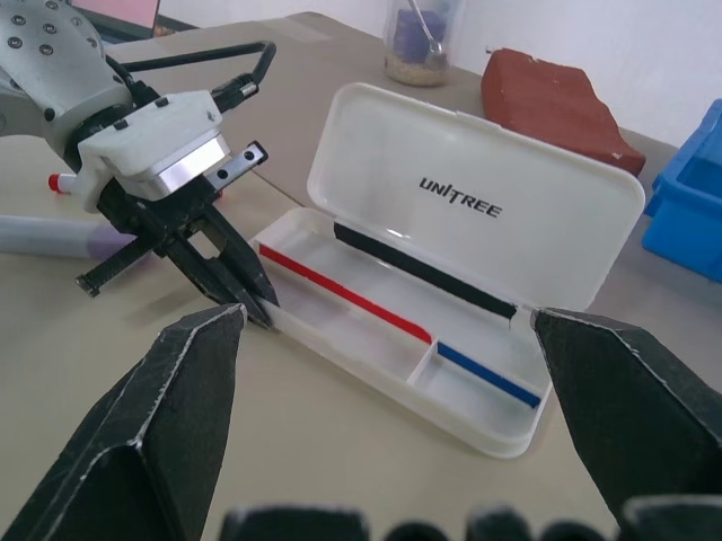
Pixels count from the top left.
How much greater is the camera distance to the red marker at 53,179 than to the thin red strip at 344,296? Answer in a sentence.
The front-to-back separation from the thin red strip at 344,296 back to the red marker at 53,179 is 48 millimetres.
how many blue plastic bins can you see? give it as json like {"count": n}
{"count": 1}
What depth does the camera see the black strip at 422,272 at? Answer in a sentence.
The estimated depth of the black strip at 422,272 from the camera is 292 millimetres.
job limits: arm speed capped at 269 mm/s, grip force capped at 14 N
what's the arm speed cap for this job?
the arm speed is capped at 269 mm/s.
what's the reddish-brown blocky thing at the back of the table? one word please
brick
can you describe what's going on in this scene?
a robot arm with a black gripper is reaching down to the edge of an open white case on a beige table. the case has coloured strips along its compartments, and there are a few other things around it, like a blue plastic bin and a clear container. dark gripper jaws also poke in from the bottom of the view.
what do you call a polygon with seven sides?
a seven-sided polygon is called a heptagon.
